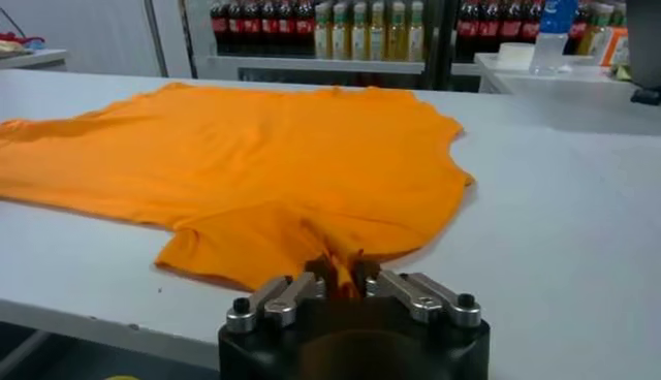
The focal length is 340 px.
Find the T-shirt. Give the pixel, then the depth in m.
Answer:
[258,156], 0.389 m

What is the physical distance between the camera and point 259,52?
1.388m

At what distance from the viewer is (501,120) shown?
1.651 feet

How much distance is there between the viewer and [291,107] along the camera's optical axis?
0.530 metres

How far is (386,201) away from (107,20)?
8.036 ft

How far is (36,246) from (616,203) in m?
0.481

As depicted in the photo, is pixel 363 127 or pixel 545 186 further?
pixel 363 127

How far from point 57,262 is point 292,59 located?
1240 millimetres

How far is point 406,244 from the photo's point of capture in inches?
9.80

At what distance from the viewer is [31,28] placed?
84.45 inches

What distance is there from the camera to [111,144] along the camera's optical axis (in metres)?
0.419

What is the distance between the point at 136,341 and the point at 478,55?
1171 millimetres

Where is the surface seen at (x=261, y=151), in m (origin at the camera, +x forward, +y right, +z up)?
(0.401, -0.085, 0.050)

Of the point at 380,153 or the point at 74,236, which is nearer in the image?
the point at 74,236

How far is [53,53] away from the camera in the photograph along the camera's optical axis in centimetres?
111.4

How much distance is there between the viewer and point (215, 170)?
1.172 feet

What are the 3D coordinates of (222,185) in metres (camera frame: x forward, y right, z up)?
(0.327, -0.107, 0.008)

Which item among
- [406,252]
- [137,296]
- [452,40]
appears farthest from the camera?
[452,40]
